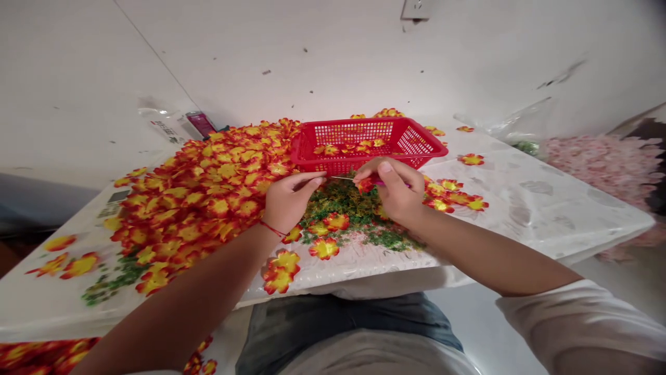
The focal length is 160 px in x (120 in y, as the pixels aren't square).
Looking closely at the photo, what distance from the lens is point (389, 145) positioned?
0.530 metres

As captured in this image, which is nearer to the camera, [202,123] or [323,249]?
[323,249]

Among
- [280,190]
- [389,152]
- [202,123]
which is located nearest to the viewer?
[280,190]

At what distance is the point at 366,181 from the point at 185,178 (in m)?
0.420

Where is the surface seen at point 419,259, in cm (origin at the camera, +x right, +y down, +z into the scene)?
(15.2, 16.7, 27.8)

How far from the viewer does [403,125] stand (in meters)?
0.496

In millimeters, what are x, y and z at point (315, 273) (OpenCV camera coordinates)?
(-24, 189, 267)

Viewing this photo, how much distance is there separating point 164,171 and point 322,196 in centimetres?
42.3

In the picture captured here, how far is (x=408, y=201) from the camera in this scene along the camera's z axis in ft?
0.681

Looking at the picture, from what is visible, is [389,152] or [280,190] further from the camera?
[389,152]

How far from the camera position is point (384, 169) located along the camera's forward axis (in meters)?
0.201

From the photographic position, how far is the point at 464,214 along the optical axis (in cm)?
34.1

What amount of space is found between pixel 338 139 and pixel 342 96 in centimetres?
25.6

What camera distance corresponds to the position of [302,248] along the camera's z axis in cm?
29.6

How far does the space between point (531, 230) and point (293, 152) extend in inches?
20.65

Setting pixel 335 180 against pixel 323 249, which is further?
pixel 335 180

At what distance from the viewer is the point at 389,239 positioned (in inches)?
11.78

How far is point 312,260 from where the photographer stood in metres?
0.278

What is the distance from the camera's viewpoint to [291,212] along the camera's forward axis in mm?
265

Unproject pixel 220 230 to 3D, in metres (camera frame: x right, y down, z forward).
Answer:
(-0.200, 0.107, 0.296)

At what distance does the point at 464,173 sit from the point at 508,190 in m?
0.100

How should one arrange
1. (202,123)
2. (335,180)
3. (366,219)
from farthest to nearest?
1. (202,123)
2. (335,180)
3. (366,219)

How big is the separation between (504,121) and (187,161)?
1339 millimetres
